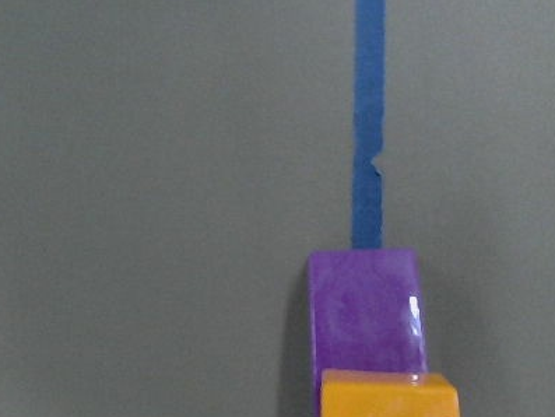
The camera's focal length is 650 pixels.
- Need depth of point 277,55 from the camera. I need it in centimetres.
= 20.7
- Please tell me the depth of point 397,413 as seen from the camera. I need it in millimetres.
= 145
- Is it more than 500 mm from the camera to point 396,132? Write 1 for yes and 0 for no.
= 0
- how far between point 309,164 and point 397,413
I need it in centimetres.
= 8.7
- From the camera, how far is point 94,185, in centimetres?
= 20.9
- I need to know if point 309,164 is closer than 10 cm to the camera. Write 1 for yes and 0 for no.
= 0
